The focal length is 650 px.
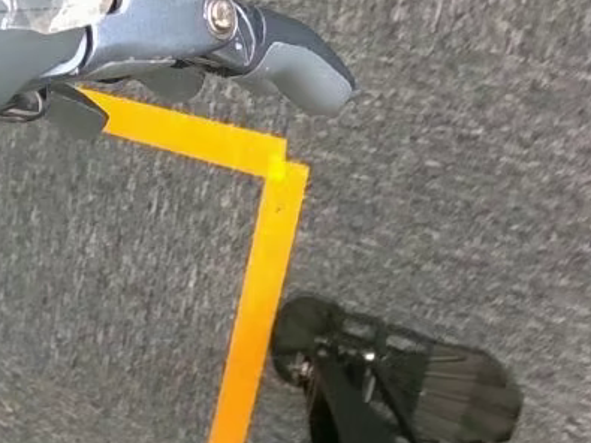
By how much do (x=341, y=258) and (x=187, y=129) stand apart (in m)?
0.165

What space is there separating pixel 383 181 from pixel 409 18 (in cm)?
11.7

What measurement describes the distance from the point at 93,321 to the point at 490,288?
33.1cm

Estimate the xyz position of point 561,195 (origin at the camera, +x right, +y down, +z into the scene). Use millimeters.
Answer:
(174, -17, 466)

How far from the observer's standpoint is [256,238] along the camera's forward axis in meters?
0.523

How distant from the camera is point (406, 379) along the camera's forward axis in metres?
0.484

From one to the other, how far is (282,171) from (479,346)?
19.2cm

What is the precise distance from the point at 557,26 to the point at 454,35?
63mm

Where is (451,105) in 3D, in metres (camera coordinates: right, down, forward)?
(0.106, -0.081, 0.479)

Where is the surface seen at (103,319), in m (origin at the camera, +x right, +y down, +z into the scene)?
(-0.173, 0.089, 0.562)

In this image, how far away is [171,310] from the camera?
0.544m

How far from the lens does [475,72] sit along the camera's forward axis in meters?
0.474

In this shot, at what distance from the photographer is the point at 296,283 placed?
51.3 cm

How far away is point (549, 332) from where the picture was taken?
1.547 feet

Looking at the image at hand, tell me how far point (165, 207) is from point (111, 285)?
89 mm

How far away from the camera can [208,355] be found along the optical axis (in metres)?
0.539

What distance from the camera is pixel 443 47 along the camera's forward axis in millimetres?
478

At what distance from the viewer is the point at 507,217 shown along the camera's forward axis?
474 mm
